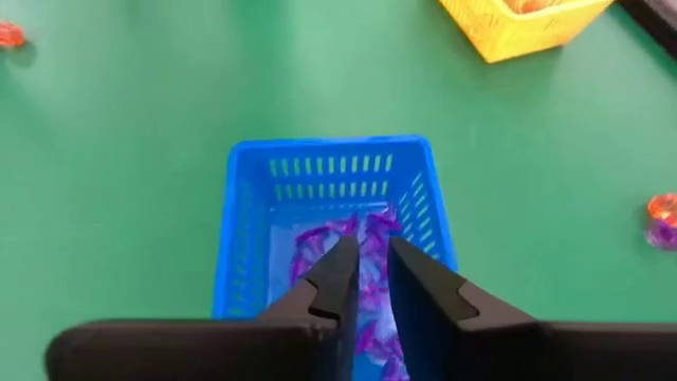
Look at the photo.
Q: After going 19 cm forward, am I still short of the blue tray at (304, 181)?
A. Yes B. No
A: B.
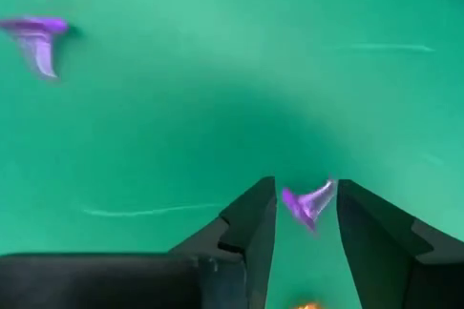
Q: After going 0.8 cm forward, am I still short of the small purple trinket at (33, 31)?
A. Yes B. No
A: A.
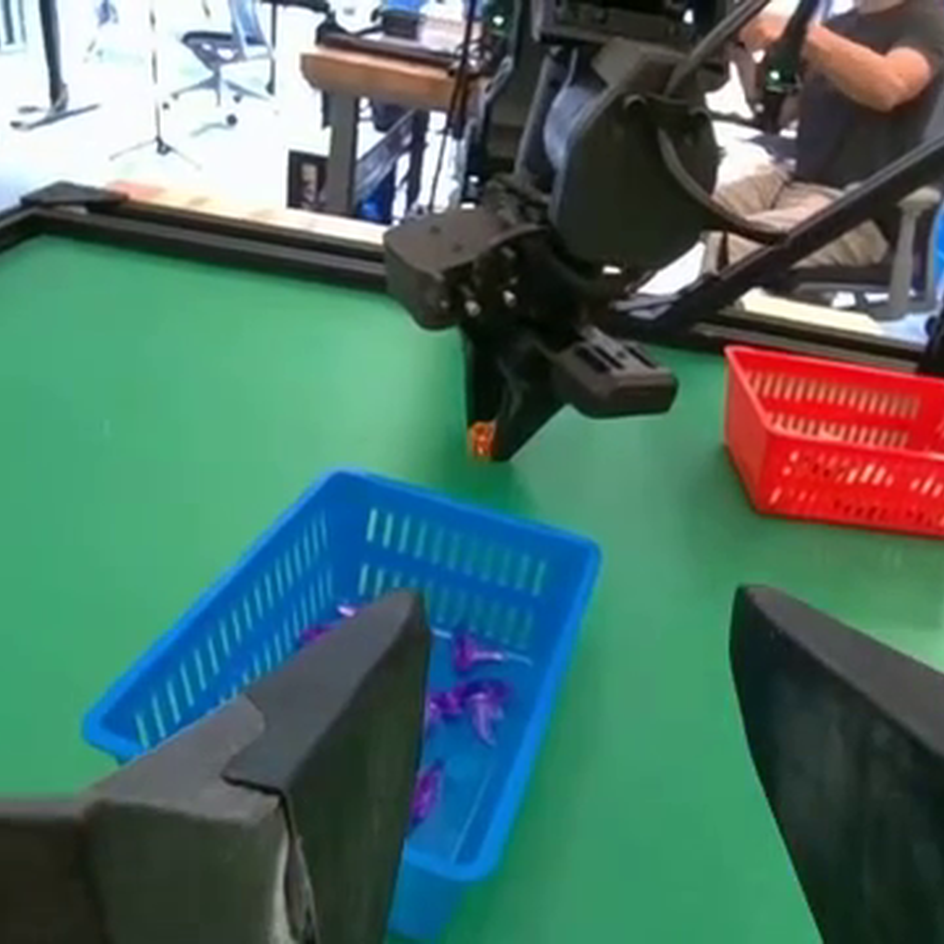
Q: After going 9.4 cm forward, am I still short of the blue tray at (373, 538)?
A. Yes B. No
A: A.
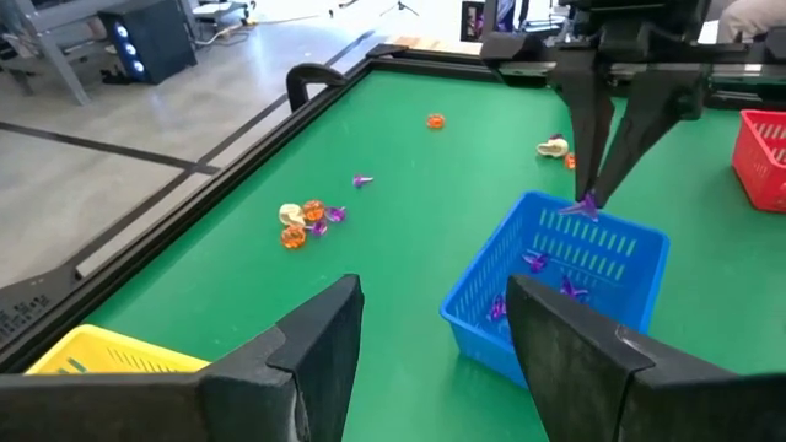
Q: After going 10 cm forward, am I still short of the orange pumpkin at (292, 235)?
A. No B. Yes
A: B.
